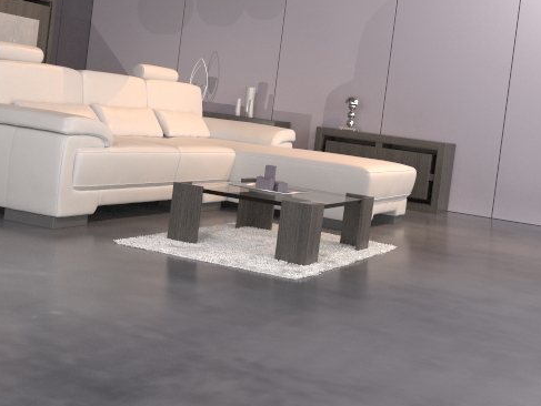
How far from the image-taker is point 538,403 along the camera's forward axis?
2.67m

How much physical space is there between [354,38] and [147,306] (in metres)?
5.50

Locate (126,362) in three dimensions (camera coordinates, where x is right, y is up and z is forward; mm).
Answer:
(-370, -407, 2545)

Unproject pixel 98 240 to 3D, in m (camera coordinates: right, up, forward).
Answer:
(-0.77, -0.17, 4.40)

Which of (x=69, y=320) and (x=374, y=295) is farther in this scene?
(x=374, y=295)

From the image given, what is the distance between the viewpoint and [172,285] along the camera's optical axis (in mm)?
3603

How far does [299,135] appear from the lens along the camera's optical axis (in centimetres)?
855

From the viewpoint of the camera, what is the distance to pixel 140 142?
17.4 ft

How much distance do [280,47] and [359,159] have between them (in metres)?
2.53

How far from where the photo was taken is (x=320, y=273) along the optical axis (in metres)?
4.25

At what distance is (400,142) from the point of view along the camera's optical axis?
777 centimetres

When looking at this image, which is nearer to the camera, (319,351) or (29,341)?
(29,341)

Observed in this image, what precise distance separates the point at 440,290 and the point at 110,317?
1736 millimetres

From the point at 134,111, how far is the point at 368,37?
2890 mm

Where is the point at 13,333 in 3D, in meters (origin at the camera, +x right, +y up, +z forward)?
(-0.70, -0.35, 2.68)

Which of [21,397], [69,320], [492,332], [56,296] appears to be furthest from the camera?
[492,332]

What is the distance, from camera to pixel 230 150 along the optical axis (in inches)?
239

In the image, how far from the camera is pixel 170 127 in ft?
20.9

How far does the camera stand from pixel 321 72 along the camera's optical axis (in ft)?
27.7

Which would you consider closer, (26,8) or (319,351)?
(319,351)

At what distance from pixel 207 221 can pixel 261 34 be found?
3502mm

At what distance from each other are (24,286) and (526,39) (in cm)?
553

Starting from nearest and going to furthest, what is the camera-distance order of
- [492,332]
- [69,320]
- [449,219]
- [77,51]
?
[69,320]
[492,332]
[449,219]
[77,51]
